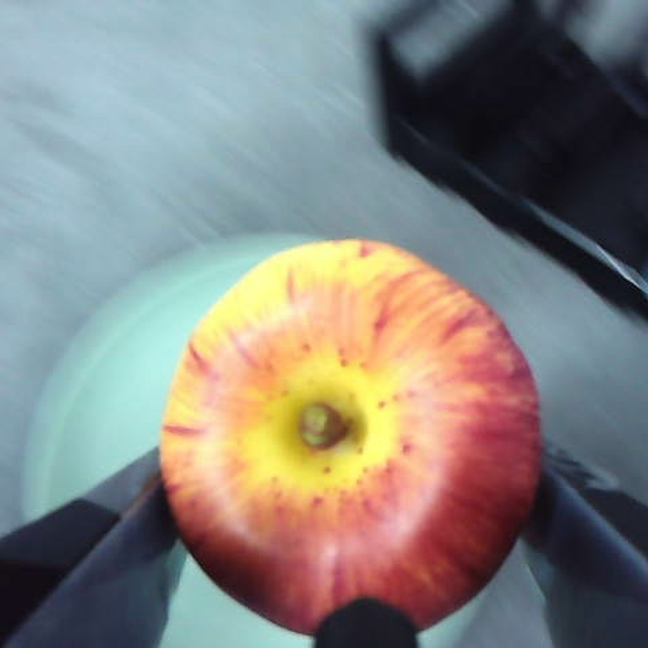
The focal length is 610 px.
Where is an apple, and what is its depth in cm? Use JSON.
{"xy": [350, 450], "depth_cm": 10.9}
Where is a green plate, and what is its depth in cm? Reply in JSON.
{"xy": [96, 420], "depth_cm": 30.7}
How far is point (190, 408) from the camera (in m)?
0.114
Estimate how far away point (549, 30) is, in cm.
33.2
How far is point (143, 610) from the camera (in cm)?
10.5
